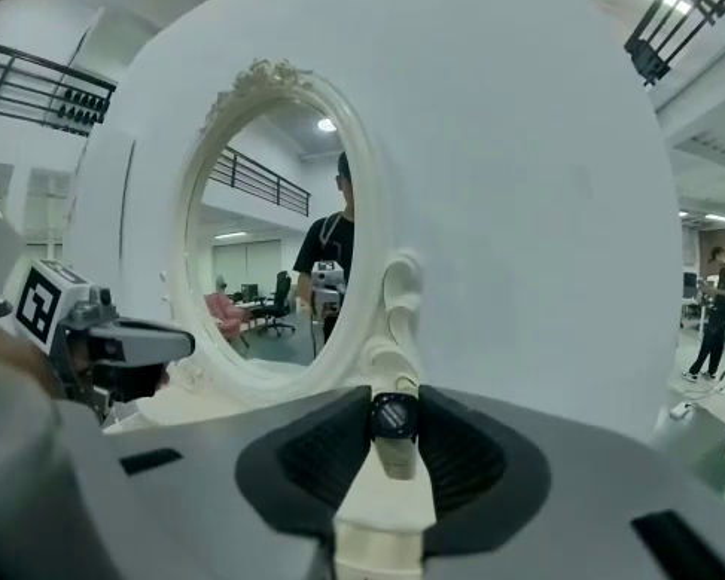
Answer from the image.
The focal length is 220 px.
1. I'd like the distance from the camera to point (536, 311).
about 261 mm
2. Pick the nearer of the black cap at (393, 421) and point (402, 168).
the black cap at (393, 421)
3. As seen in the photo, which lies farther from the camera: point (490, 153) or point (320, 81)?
point (320, 81)
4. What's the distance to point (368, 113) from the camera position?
about 300 mm
